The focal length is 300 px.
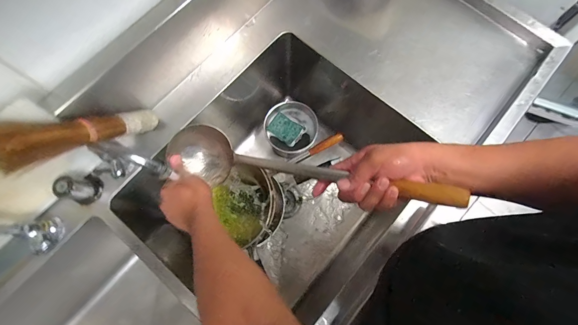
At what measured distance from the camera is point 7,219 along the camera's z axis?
0.554 metres

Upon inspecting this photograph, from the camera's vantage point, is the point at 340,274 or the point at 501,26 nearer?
the point at 501,26

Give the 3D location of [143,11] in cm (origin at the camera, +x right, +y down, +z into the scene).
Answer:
(-29.0, -30.1, 59.7)

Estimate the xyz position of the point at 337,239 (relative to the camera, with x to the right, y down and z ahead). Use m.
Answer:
(0.160, 0.251, 0.985)

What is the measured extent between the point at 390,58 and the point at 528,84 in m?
0.325

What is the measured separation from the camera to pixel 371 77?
0.737 metres

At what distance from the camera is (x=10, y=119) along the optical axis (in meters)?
0.448

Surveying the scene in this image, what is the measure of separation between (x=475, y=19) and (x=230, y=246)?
0.854m

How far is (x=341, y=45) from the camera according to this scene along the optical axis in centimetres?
82.5

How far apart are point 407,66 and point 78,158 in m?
0.790

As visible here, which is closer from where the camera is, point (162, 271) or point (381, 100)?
point (162, 271)

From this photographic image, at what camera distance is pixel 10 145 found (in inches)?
16.87

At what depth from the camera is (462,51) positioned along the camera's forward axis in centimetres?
74.3

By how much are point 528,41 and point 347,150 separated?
57.5cm

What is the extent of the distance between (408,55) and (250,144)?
647mm

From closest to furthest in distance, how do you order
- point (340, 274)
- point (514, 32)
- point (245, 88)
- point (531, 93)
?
point (531, 93), point (514, 32), point (340, 274), point (245, 88)

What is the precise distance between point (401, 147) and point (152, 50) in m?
0.573

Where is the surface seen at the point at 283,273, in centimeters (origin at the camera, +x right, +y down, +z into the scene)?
(-1.7, 35.8, 96.3)

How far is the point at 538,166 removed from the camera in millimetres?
387

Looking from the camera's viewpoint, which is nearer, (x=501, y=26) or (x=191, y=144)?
(x=191, y=144)

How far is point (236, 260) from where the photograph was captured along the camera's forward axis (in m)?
0.417

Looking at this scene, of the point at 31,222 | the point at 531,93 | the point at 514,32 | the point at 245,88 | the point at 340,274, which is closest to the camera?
the point at 31,222

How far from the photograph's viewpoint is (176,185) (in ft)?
1.791
